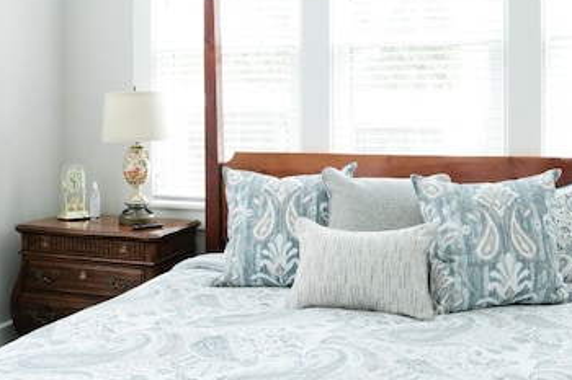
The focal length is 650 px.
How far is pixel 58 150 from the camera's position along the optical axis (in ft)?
12.3

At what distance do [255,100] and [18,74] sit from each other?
4.06ft

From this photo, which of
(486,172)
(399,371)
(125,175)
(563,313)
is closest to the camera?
(399,371)

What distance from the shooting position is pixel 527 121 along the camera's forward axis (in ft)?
9.38

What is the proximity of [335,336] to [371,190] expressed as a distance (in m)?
0.72

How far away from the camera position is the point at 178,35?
3.46 metres

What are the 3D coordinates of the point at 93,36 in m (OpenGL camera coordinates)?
(-1.07, 0.86, -3.63)

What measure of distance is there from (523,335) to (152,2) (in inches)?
100

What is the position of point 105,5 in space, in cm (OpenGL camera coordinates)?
(-100, 103, -358)

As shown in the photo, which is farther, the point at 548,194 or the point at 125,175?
the point at 125,175

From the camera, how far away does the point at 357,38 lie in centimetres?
311

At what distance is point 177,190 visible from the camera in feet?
11.7

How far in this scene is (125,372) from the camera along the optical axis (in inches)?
66.7

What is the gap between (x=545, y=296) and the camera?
2154mm

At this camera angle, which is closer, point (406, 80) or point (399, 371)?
point (399, 371)

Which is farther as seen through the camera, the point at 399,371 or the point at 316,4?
the point at 316,4

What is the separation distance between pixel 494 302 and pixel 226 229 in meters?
1.43

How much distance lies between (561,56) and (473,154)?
60cm

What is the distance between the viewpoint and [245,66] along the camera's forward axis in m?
3.33

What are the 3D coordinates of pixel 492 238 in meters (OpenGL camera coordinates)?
(0.70, -0.16, -2.18)

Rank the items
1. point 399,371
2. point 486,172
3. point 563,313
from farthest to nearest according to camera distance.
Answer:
point 486,172
point 563,313
point 399,371

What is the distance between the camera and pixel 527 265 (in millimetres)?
2154

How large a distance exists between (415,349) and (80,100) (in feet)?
8.54
